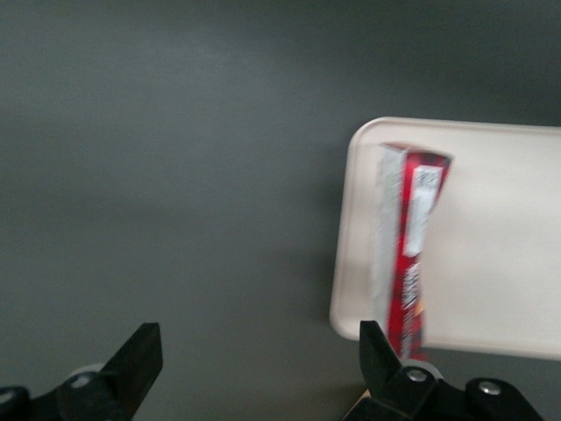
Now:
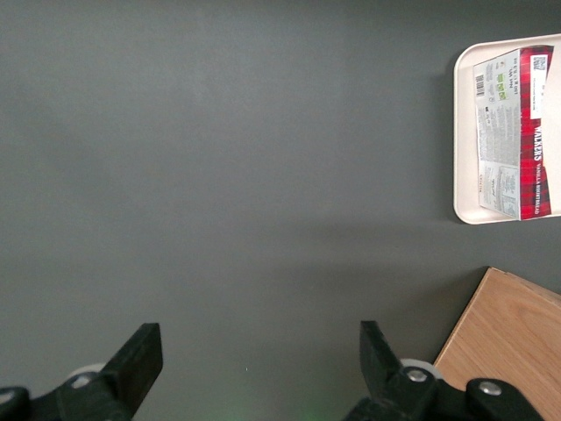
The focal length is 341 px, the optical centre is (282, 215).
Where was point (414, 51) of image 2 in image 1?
[302, 111]
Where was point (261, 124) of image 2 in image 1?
[98, 168]
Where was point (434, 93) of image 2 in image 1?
[322, 169]
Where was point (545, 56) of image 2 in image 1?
[438, 170]
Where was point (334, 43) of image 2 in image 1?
[197, 82]
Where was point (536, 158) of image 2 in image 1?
[406, 304]
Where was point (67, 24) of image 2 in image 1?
out of view
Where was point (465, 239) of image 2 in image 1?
[342, 352]
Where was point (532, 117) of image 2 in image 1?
[407, 249]
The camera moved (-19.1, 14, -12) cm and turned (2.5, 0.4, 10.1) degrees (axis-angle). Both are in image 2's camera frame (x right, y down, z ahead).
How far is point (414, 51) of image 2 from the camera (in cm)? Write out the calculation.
Match in image 1: (302, 111)
Lens distortion: small
Without the rotation = (302, 111) rotated by (-2.5, -0.4, -10.1) degrees = (282, 125)
Shift in x = 282 - 414 = -132 px
Pixels from centre = 282 - 282 = 0 px
Depth = (focal length * move right - pixels from centre * move ahead) / shift = (341 * (-19.1) - 0 * (-12)) / (-132) = (-6513.1 - 0) / (-132) = -6513.1 / (-132) = 49.3 cm
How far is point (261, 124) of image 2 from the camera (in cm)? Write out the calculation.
Match in image 1: (98, 168)
Lens distortion: small
Without the rotation = (98, 168) rotated by (-2.5, -0.4, -10.1) degrees = (91, 216)
Shift in x = 91 - 261 = -170 px
Pixels from centre = 91 - 282 = -191 px
Depth = (focal length * move right - pixels from centre * move ahead) / shift = (341 * (-19.1) - (-191) * (-12)) / (-170) = (-6513.1 - 2292) / (-170) = -8805.1 / (-170) = 51.8 cm
